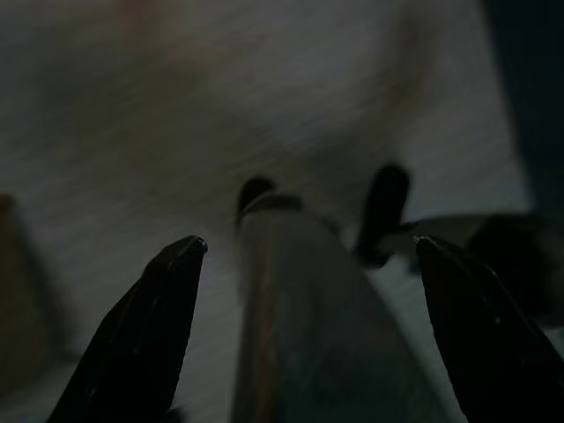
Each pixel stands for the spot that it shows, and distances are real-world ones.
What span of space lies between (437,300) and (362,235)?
1.684ft

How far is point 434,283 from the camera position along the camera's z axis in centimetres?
9.8

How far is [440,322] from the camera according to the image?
0.310 ft

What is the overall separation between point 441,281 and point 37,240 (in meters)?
0.610

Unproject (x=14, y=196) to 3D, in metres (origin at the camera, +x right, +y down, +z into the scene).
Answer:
(-0.398, -0.019, 0.525)

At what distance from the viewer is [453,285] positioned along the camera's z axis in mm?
88

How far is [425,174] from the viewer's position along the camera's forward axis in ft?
1.995

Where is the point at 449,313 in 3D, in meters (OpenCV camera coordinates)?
(0.041, 0.026, 0.089)

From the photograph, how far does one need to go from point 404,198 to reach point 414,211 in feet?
0.152

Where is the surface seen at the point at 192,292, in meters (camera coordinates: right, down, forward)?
(-0.026, 0.023, 0.101)

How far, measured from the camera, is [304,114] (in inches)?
21.91

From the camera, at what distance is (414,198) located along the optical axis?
61.6cm

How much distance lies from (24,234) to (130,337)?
0.590m

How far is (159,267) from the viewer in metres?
0.084

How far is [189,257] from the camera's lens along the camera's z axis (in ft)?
0.321

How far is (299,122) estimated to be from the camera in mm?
559

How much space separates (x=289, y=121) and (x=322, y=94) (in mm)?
64

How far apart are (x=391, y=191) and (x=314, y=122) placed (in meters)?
0.168
